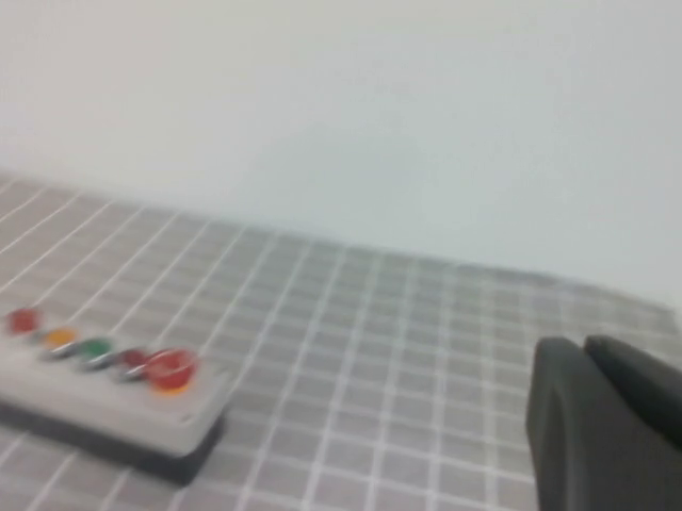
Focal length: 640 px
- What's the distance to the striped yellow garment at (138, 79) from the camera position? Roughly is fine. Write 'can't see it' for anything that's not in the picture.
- can't see it
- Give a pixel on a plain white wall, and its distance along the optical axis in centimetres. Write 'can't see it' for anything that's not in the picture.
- (373, 106), 72 centimeters
